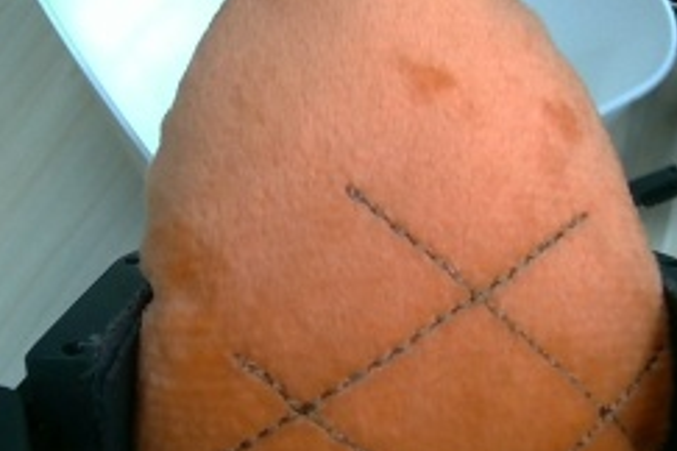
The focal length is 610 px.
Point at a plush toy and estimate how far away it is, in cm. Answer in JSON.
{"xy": [408, 366], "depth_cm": 6.6}
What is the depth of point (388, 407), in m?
0.065
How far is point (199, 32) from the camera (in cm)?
34.9
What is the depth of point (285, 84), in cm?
7.1
